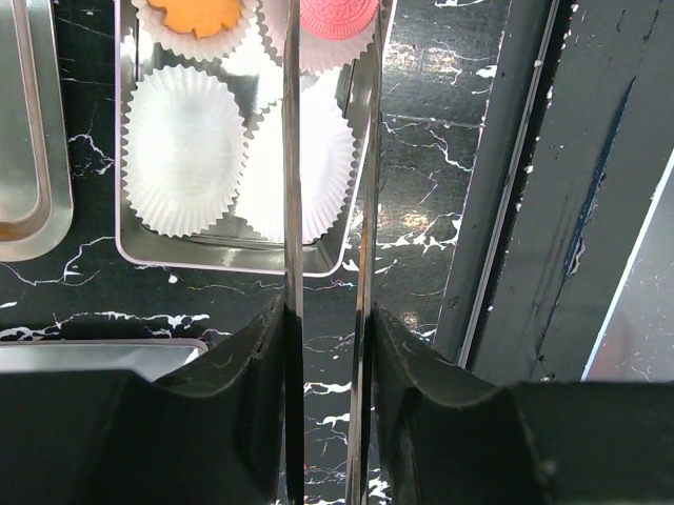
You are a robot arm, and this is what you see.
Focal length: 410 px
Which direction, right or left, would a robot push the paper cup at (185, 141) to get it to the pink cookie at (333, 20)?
right
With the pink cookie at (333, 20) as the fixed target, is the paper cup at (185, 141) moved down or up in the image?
up
